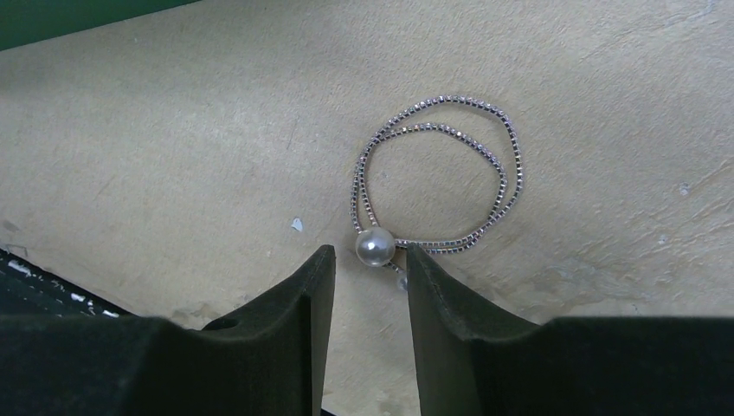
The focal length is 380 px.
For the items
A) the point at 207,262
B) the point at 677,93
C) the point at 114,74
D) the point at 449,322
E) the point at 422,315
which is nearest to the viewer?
the point at 449,322

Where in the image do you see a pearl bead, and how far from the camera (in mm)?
(374, 247), 152 mm

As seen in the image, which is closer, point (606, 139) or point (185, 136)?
point (606, 139)

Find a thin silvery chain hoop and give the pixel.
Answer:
(451,173)

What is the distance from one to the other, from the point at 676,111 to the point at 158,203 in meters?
0.206

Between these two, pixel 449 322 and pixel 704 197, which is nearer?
pixel 449 322

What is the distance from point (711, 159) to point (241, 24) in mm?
168

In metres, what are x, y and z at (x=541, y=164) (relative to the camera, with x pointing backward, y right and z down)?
(-0.134, 0.060, -0.018)

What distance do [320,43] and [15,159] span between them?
0.540 feet

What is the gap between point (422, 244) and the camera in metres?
0.154

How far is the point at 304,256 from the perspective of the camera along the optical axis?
168 mm

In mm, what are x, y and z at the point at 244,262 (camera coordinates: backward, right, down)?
(-175, -61, 22)

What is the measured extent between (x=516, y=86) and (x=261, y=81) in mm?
92

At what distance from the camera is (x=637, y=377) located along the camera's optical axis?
3.1cm

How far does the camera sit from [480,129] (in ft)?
0.439

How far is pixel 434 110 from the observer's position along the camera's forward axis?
0.441 ft

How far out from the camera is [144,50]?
0.482 ft

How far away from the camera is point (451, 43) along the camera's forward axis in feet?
0.412

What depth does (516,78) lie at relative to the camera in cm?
12.5
